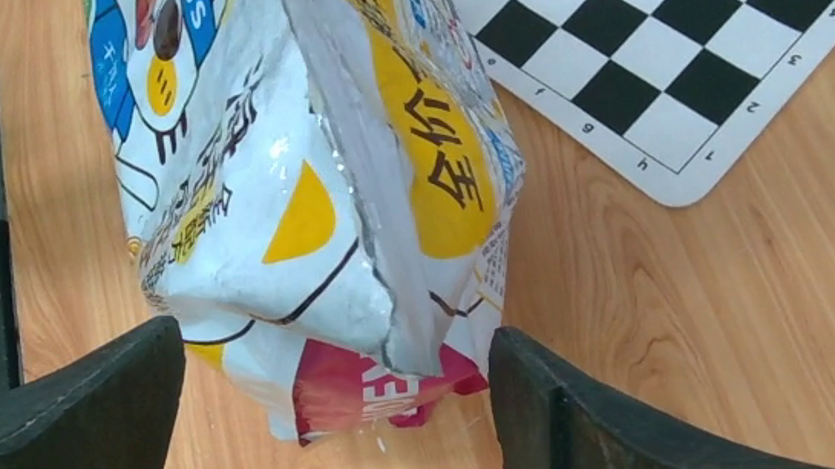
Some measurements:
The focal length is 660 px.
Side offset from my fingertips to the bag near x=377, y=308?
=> Measured left/right from the fingertips, the bag near x=377, y=308 sits 0.4 inches to the right.
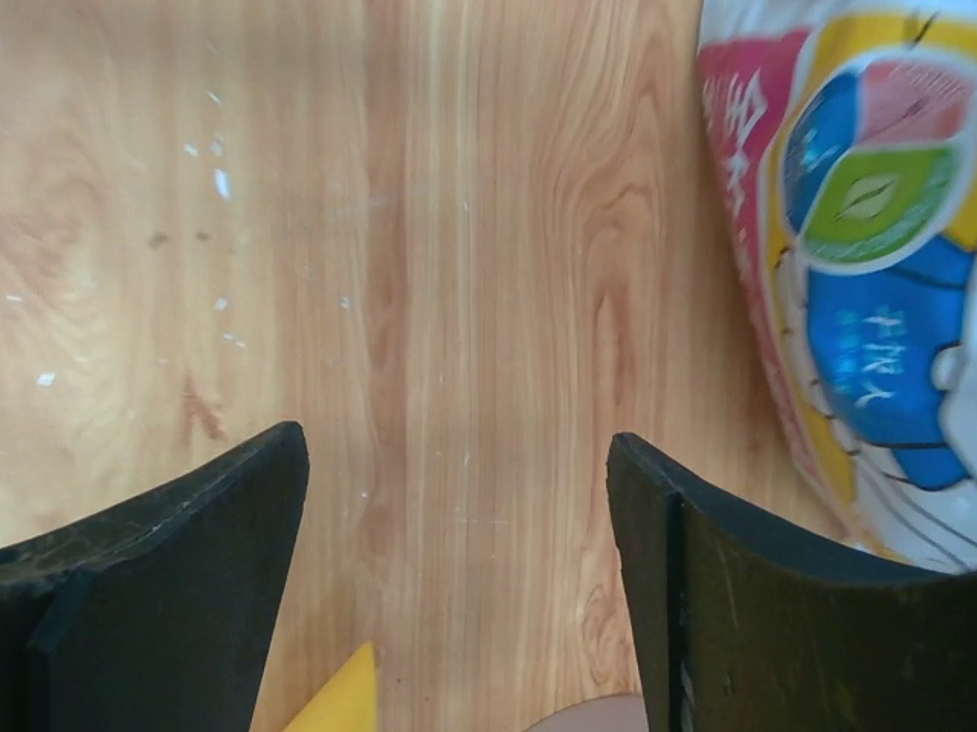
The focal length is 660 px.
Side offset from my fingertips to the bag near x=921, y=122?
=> Measured left/right from the fingertips, the bag near x=921, y=122 sits 4.5 inches to the right.
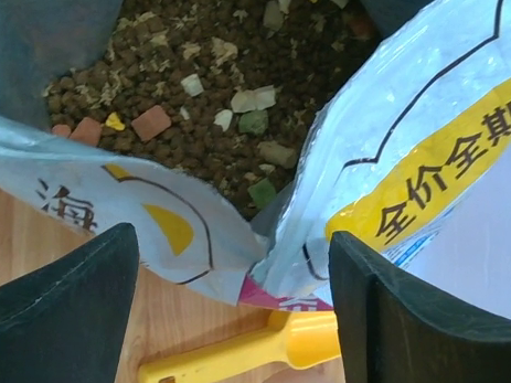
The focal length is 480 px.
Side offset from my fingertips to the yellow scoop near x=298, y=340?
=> Measured left/right from the fingertips, the yellow scoop near x=298, y=340 sits 1.8 inches to the right.
